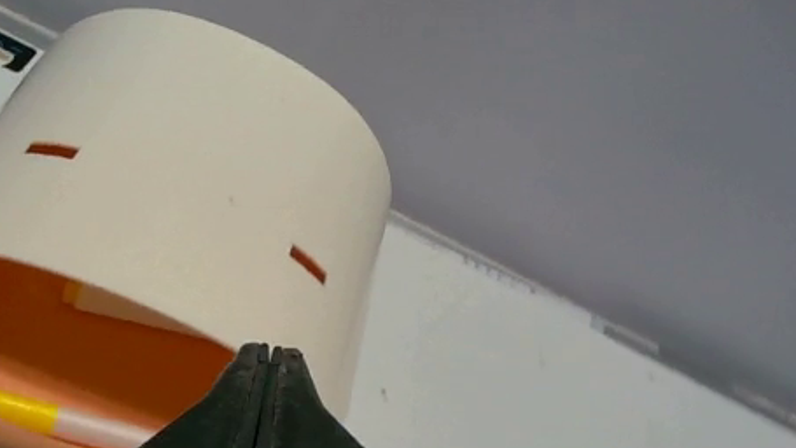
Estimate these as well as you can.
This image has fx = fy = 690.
**Question:** Do we move right or left to line up with the spot seen at (188, 191)?
**Answer:** left

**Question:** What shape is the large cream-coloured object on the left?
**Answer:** Rounded, like a cylinder

**Question:** How far ahead of your fingertips is the spot seen at (188, 191), counting only the way the gripper faces? Roughly is fine.
**Answer:** approximately 5 inches

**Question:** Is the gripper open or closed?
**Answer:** The gripper looks closed, with its two dark tips nearly touching.

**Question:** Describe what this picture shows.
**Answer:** A tilted close-up shows a large, curved cream object with an orange interior and two small slots, resting on a white surface beside a grey area, with dark gripper tips at the bottom.

